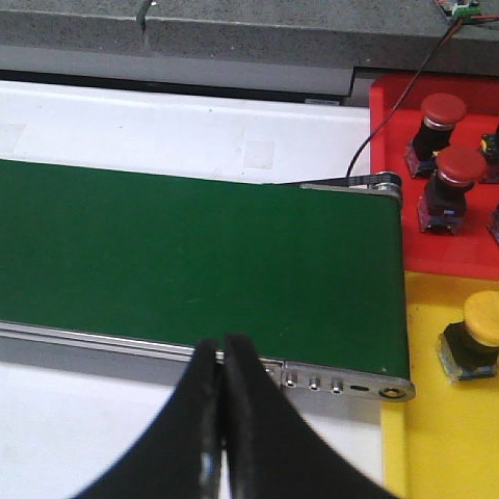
Stitching this image onto the right end of a panorama, would the yellow button at x=495, y=319 sit nearer the stitch line than the far edge?
no
To protect a centred gripper from the red tray at x=469, y=254, on which side should a bumper pad go, right or left?
right
